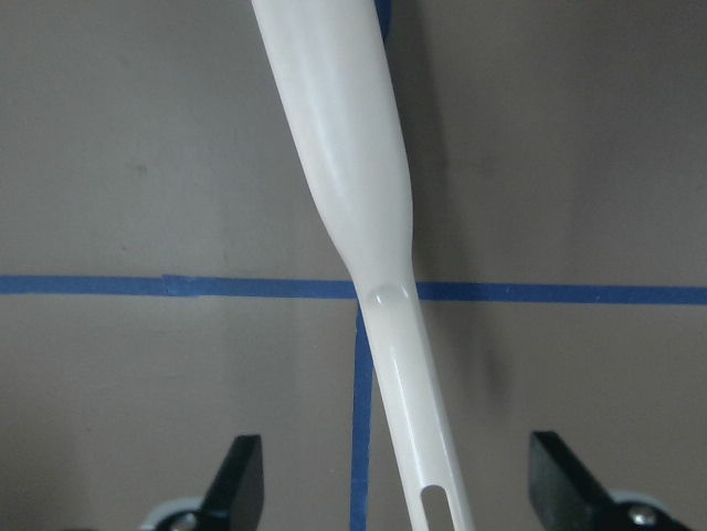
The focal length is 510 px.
camera-to-spot at pixel (333, 364) distance (cm): 27.1
depth margin the spot at pixel (452, 196) over the spot at pixel (346, 61) (cm): 7.3
the spot at pixel (272, 216) distance from viewpoint (cm): 24.4
